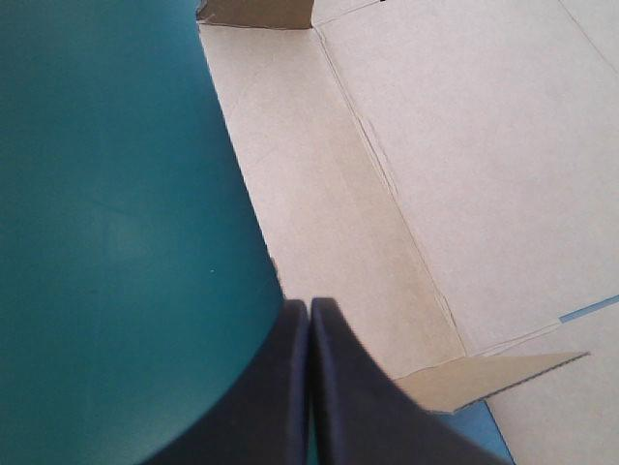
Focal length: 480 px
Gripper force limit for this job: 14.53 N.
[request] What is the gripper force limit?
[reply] 14.53 N
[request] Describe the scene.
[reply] An opened, light brown box lies with its flaps spread on a dark teal surface, filling much of the right side of the view. A small strip of blue shows near the lower right. Two dark gripper fingers point up from the bottom edge.
[request] Range to the point at (464, 174)?
[reply] Approx. 32.8 centimetres.
[request] From this vantage point, how far off is the surface at (466, 158)?
[reply] Approx. 33.2 centimetres.
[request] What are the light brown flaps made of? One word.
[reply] Cardboard
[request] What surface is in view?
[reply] A smooth dark teal surface
